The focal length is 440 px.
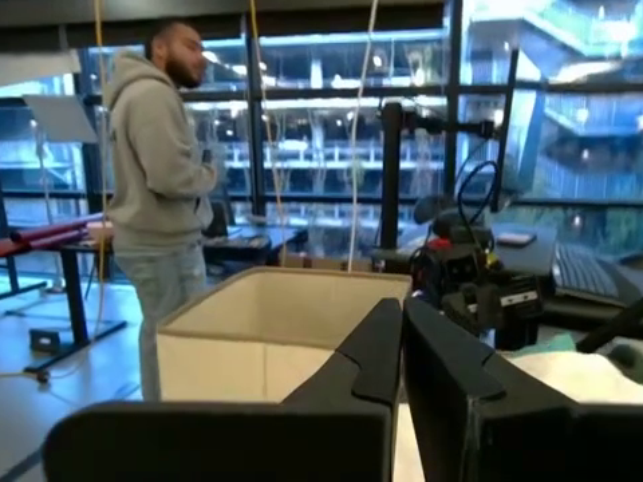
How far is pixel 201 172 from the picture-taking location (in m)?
1.666

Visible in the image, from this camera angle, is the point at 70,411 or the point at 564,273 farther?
the point at 70,411

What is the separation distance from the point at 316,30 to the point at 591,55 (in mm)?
2032

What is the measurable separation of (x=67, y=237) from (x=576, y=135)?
3502 mm

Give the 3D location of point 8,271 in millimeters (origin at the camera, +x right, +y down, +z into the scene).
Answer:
(-2785, 271, 4064)

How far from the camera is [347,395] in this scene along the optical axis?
2.40 inches

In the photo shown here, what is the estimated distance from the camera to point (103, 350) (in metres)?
3.114

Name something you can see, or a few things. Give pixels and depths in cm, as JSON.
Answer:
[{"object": "person", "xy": [158, 174], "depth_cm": 158.7}]

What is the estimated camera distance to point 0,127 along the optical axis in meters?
3.972

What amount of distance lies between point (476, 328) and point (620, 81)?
10.949 feet

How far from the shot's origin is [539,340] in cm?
100.7

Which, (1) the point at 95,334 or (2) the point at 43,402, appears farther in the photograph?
(1) the point at 95,334

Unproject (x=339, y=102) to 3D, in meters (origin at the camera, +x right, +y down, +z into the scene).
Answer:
(0.151, -1.110, 3.481)

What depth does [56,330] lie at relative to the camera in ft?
10.801

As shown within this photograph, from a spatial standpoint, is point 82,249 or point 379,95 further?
point 379,95

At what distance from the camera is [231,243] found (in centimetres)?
235.2

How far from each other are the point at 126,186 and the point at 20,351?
7.049ft

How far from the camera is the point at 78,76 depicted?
3884 mm
